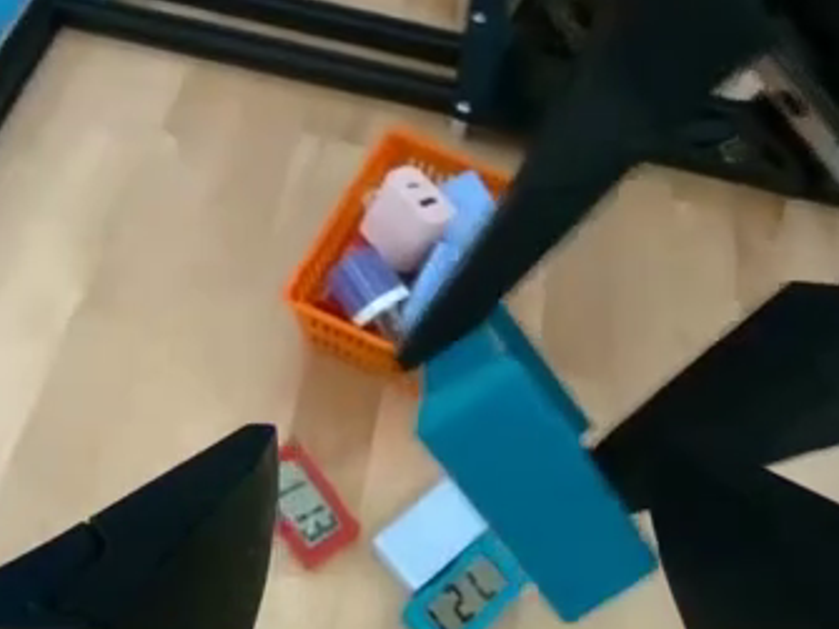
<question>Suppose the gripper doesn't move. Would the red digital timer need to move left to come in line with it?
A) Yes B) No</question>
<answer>B</answer>
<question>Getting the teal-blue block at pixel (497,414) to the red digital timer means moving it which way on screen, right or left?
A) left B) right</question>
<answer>A</answer>
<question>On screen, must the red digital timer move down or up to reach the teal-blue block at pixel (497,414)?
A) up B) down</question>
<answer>A</answer>
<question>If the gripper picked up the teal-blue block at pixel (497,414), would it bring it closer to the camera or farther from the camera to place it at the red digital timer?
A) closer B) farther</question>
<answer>B</answer>
